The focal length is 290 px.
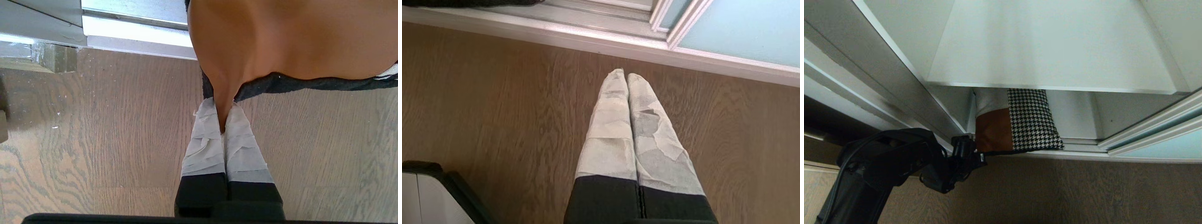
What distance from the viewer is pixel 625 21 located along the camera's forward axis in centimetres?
66.0

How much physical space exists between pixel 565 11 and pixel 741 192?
591 mm

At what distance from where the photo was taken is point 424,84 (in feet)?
2.187

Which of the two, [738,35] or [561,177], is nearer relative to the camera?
[738,35]

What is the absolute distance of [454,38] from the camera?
2.266 feet

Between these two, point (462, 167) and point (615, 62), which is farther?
point (615, 62)

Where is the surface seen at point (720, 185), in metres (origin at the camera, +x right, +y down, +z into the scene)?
(0.280, 0.172, 0.683)

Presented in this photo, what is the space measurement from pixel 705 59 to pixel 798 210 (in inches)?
16.62

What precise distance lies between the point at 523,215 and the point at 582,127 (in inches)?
9.08

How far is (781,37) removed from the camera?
536 mm

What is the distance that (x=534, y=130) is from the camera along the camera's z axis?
669 mm

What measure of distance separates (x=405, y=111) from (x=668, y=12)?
24.65 inches

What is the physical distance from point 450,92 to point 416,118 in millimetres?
94

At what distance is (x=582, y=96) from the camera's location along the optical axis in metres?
0.691

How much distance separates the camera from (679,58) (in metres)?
0.673

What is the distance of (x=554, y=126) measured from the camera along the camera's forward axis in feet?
2.210

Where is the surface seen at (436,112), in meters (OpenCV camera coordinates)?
(-0.382, 0.001, 0.658)

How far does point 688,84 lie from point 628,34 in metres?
0.200

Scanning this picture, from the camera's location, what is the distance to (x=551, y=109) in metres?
0.680

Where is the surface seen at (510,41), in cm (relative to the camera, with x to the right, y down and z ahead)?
(-22.5, -17.5, 70.0)
